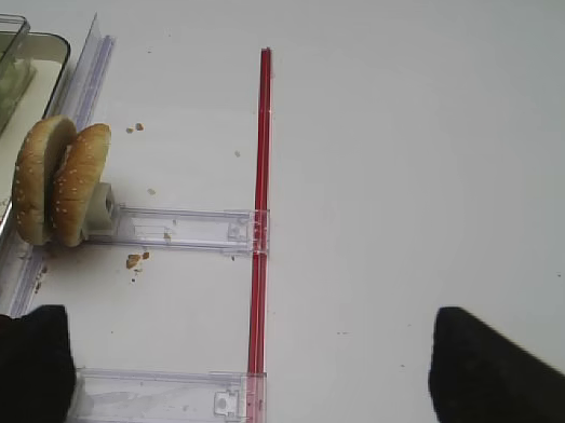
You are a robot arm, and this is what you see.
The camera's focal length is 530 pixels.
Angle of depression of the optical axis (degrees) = 53
